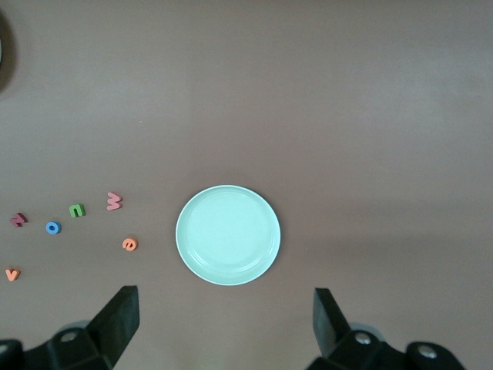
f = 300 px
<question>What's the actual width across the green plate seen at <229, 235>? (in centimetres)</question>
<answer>20</answer>
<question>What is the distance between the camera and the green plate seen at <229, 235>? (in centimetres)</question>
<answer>58</answer>
